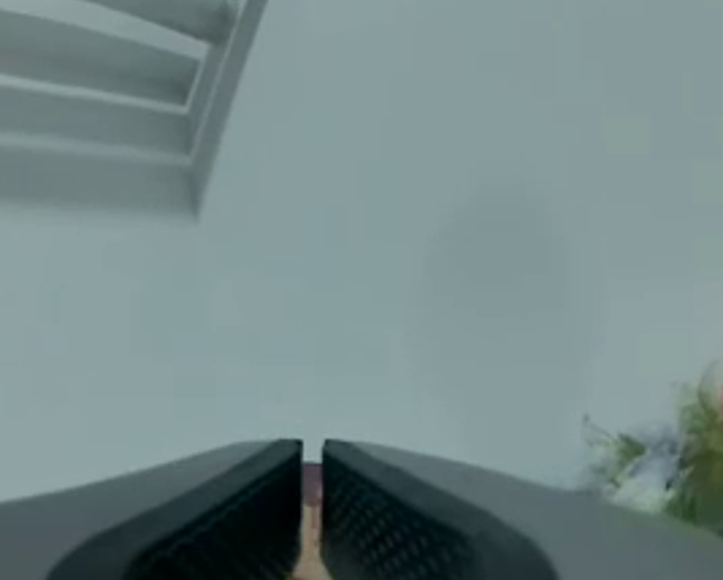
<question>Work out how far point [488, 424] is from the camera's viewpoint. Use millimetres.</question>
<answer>about 488mm</answer>
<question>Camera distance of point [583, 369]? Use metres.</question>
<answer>about 0.415m</answer>
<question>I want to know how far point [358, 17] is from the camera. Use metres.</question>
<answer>about 0.602m</answer>
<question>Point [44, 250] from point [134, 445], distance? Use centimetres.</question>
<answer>about 46.8cm</answer>
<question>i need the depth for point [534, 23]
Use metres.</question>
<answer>about 0.419m</answer>
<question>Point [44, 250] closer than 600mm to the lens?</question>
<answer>no</answer>
